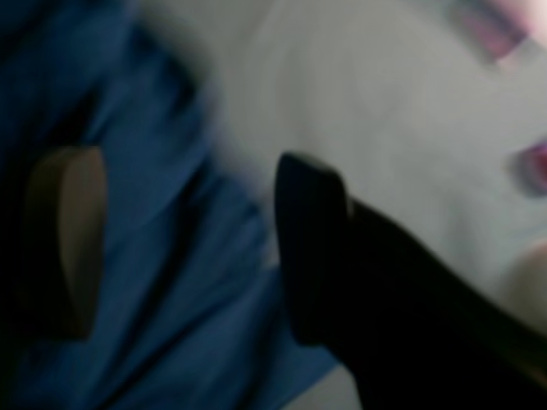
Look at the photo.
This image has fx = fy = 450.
<question>Relative to the camera, is the surface at column 514, row 132 farther off than the surface at column 249, row 60? True or false?</question>
<answer>True</answer>
<question>Relative to the camera, is the surface at column 98, row 386 farther off than the surface at column 183, row 182? True or false?</question>
<answer>False</answer>
<question>Relative to the camera, is the surface at column 317, row 48 farther off than the surface at column 237, row 212? True or false?</question>
<answer>True</answer>
<question>Work out how far the surface at column 514, row 132 is from the surface at column 98, row 386. I need it in inches. A rough figure will do. Leave out the unit.</question>
<answer>18</answer>
<question>The surface at column 43, row 32 — depth? I need it in inches. A rough figure will do. Leave out the unit.</question>
<answer>10</answer>
